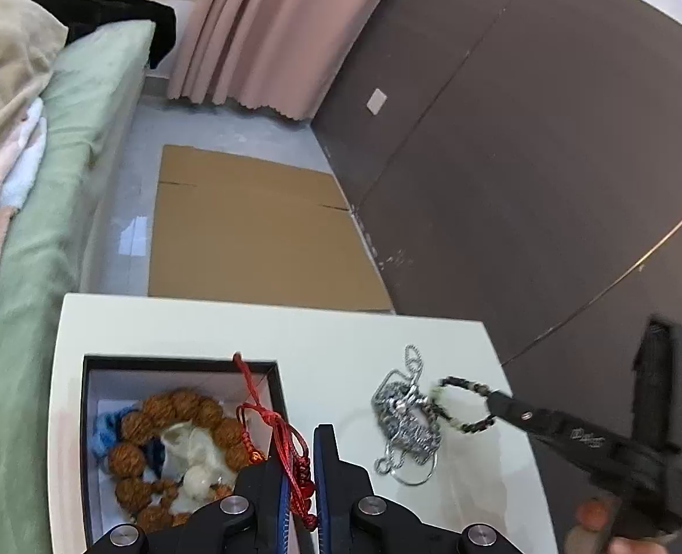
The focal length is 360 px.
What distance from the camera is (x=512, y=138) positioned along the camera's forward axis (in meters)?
0.768

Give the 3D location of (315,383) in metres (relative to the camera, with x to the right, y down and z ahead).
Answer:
(-0.019, 0.080, 0.259)

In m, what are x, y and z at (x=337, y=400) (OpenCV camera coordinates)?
(-0.002, 0.093, 0.259)

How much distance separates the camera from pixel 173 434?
16.4cm

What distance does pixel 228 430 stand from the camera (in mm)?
185

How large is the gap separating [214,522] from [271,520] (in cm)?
1.3

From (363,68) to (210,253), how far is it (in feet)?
3.417

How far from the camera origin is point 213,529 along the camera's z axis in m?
0.056

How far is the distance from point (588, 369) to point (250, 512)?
28.41 inches

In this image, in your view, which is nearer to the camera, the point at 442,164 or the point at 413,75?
the point at 442,164

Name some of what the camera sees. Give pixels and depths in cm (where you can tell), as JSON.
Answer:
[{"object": "black jewelry box", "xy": [89, 404], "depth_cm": 13.2}, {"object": "silver chain necklace", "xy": [405, 422]}, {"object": "white table", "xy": [182, 323], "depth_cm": 23.6}, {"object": "dark wall", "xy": [559, 143], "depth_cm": 66.0}, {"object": "brown bead bracelet", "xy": [182, 410]}, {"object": "red cord bracelet", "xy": [283, 448]}]

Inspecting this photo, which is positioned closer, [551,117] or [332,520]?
[332,520]

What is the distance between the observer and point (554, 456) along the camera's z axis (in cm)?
57.3

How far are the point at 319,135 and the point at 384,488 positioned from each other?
1.601m

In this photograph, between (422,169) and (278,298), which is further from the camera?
(422,169)

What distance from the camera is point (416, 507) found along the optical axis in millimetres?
228

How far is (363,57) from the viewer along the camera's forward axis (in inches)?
52.62

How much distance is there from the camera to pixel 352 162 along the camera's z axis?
135.4cm
